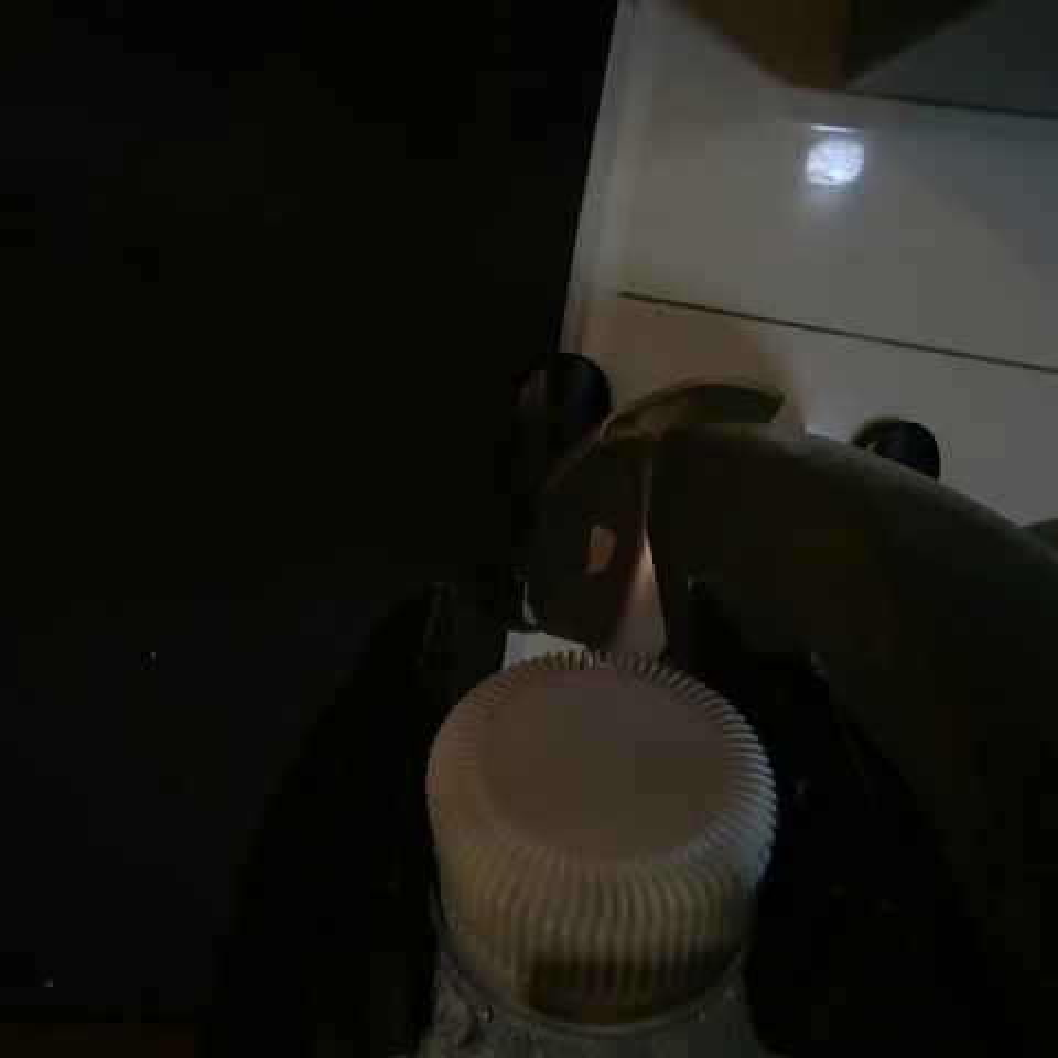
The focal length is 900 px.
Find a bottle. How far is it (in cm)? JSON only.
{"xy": [602, 849], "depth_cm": 6.6}
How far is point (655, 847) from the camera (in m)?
0.067
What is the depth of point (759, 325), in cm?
60.6
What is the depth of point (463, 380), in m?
0.608
